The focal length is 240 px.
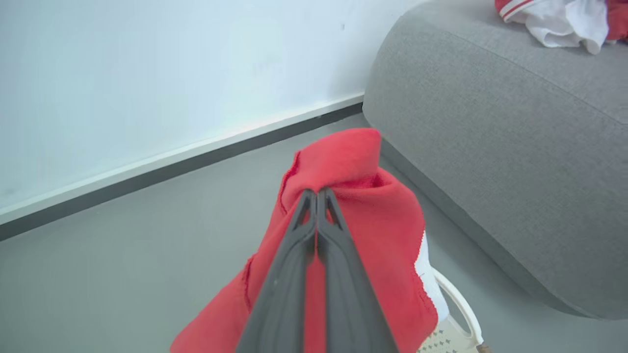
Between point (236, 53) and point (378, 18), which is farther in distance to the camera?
point (378, 18)

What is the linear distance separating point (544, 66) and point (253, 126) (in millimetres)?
503

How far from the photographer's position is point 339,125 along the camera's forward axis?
2.158 ft

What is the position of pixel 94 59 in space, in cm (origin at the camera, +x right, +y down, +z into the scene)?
(-32.0, -18.5, 31.9)

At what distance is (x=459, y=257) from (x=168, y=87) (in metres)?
0.627

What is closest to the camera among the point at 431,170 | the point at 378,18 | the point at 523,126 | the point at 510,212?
the point at 523,126

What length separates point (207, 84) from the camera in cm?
42.8

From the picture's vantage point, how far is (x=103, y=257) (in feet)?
1.327

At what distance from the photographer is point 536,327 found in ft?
1.270

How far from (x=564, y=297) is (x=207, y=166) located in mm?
685

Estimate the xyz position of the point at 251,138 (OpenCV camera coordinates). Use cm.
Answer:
(-15.3, -11.5, 56.4)

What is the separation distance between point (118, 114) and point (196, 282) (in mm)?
314

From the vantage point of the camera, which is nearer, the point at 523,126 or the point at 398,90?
the point at 523,126

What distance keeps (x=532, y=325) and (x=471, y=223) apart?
0.687ft

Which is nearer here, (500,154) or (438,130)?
(500,154)

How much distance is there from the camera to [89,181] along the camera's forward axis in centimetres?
42.1

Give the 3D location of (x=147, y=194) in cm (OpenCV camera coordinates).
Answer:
(-35.9, 1.6, 49.3)

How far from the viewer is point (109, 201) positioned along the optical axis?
18.63 inches

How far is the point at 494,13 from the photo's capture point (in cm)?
33.2

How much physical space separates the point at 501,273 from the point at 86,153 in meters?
0.799

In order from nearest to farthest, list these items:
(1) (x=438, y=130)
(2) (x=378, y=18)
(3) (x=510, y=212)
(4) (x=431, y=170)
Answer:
(3) (x=510, y=212) < (1) (x=438, y=130) < (4) (x=431, y=170) < (2) (x=378, y=18)

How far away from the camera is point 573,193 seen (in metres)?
0.267

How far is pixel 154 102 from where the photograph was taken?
0.401m
